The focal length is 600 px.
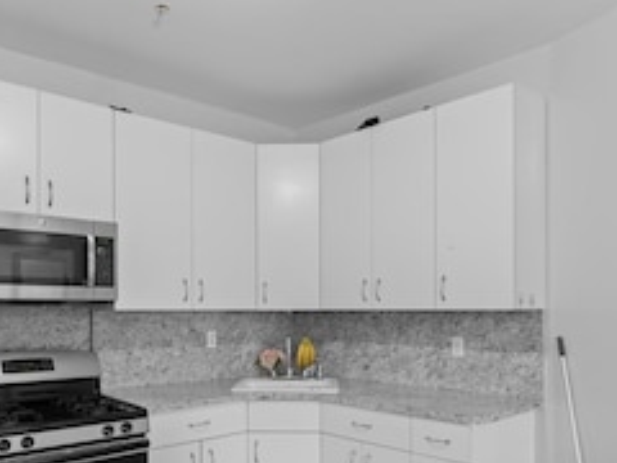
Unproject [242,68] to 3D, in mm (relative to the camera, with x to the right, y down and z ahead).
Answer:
(-368, -846, 3449)

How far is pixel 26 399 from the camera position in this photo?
2.82 meters

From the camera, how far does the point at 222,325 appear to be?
3.91 m

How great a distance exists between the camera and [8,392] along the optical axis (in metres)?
2.79

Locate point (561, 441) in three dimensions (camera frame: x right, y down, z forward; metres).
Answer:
(1.21, 1.02, 2.76)

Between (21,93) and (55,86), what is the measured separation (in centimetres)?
53

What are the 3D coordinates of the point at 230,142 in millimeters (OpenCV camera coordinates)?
(-474, -481, 3665)

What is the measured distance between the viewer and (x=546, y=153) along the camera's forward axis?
3.05 meters

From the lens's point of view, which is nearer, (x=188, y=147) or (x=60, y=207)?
(x=60, y=207)

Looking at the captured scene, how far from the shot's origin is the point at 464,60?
3.38m

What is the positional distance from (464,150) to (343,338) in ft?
5.15

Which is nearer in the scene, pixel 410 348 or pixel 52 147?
pixel 52 147

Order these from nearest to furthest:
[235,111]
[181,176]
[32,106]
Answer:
[32,106] → [181,176] → [235,111]

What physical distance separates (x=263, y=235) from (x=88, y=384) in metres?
1.35

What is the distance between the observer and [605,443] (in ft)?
8.46

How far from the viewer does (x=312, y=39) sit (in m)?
3.11

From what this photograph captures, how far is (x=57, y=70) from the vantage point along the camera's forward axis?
336 centimetres

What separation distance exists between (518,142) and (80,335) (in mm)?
2472

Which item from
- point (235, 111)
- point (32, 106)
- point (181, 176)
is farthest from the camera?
point (235, 111)

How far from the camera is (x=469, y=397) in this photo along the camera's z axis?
10.1 ft

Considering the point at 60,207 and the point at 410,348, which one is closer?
the point at 60,207

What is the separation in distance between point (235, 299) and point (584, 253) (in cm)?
189

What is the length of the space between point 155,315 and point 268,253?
79cm
